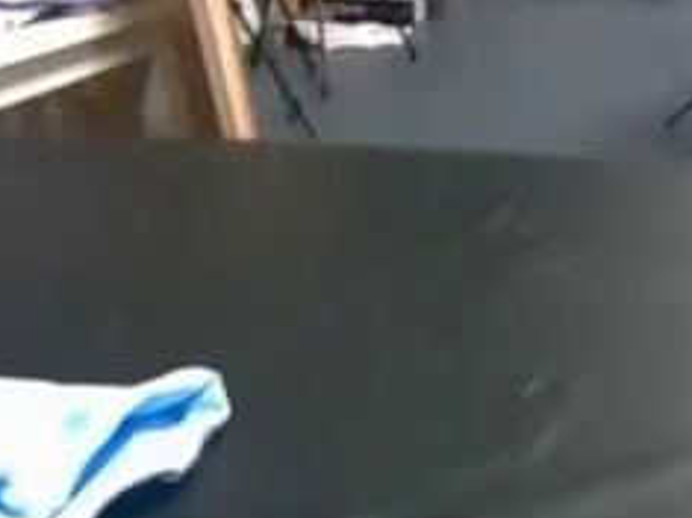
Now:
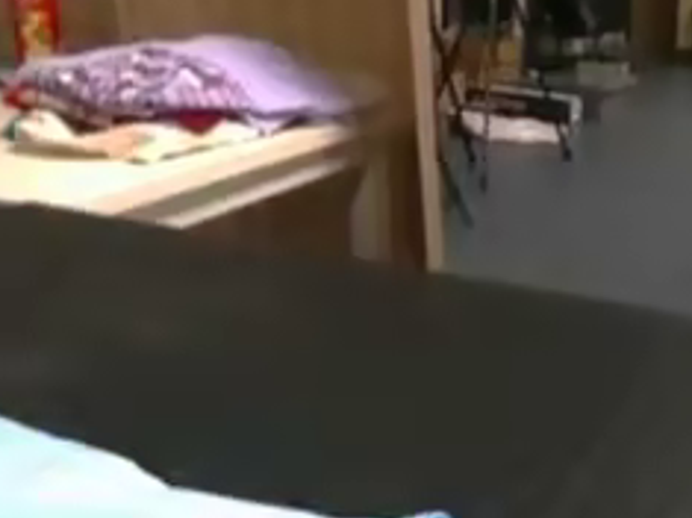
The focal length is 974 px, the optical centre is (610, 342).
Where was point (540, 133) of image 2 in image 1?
[384, 38]
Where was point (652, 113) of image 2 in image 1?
[499, 6]
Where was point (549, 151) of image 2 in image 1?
[394, 54]
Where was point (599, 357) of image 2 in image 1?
[348, 197]
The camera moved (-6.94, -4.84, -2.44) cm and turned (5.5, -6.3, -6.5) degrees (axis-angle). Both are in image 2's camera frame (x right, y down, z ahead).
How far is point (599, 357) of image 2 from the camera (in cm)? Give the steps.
Same point in image 1: (348, 197)
Lens distortion: small
With the camera's turn undone = (348, 197) rotated by (-5.5, 6.3, 6.5) degrees = (474, 272)
Disparity in x = 474 - 599 = -125 px
Pixels from centre = 474 - 610 = -136 px
Depth = (focal length * move right - pixels from centre * move ahead) / disparity = (974 * (-6.94) - (-136) * (-2.44)) / (-125) = (-6759.56 - 331.84) / (-125) = -7091.4 / (-125) = 56.7 cm
